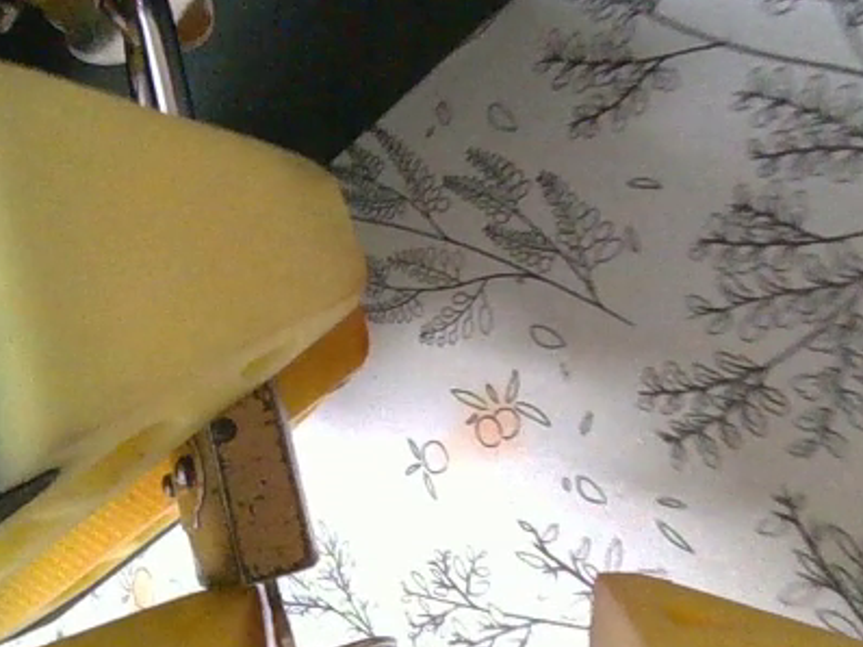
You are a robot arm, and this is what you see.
The padlock near (256,504) would fall on which page of a book spread, right or left, if the image is printed as-is? Answer: left
Rotate this image 180 degrees: would the key near (278,630) then appear lower than the padlock near (256,504)? Answer: no
